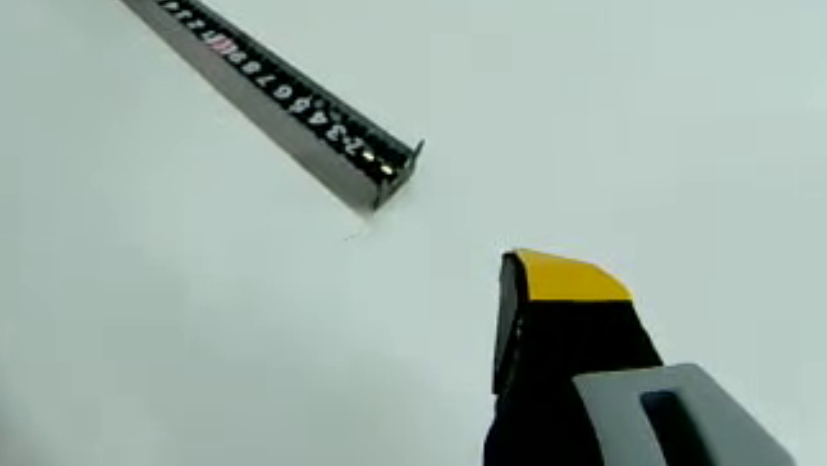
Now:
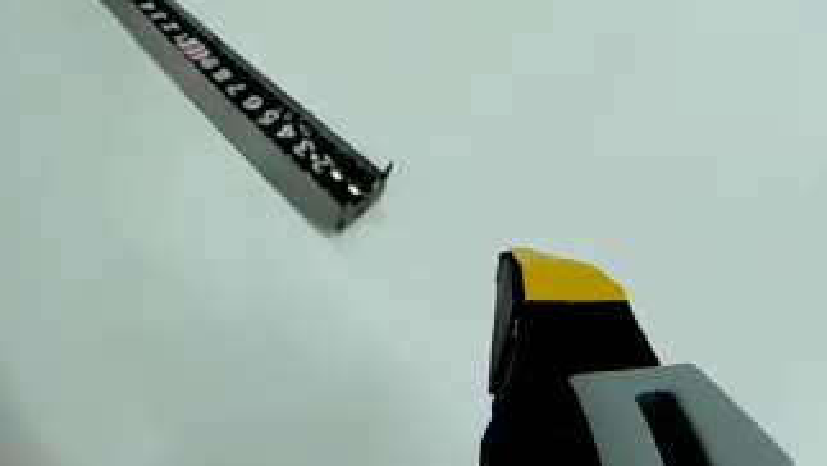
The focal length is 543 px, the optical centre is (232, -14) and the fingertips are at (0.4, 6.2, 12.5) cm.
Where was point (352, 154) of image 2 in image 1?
[382, 136]
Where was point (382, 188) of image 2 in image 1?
[413, 166]
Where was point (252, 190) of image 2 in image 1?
[280, 177]
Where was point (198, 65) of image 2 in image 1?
[226, 59]
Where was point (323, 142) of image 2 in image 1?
[354, 125]
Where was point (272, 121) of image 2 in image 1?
[304, 109]
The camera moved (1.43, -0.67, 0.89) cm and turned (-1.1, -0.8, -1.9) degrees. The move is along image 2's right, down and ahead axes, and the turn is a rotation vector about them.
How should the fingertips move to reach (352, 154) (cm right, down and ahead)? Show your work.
Match in image 1: (382, 136)
Lens distortion: small
With the camera's turn undone = (382, 136) rotated by (1.1, 0.8, 1.9) degrees = (385, 130)
Shift in x = 385 − 352 = 33 px
Pixels from centre = 385 − 232 = 153 px
Depth = (focal length × move right − pixels from centre × move ahead) ÷ shift = (543 × 1.43 − 153 × 0.89) ÷ 33 = (776.49 − 136.17) ÷ 33 = 640.32 ÷ 33 = 19.4 cm
Right of the camera ≈ 4.5 cm
Down from the camera ≈ 6.3 cm
Offset = (right, down, depth) − fingertips = (4.5, 6.3, 19.4) − (0.4, 6.2, 12.5) = (4.1, 0.1, 6.9) cm
Is that point where the fingertips would close? no
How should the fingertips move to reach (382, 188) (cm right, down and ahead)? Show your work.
Match in image 1: (413, 166)
Lens distortion: too large to triangulate
Estimated depth ≈ 19.0 cm
Right of the camera ≈ 5.7 cm
Down from the camera ≈ 7.6 cm
Offset = (right, down, depth) − fingertips = (5.7, 7.6, 19.0) − (0.4, 6.2, 12.5) = (5.3, 1.4, 6.5) cm
Is that point where the fingertips would close? no
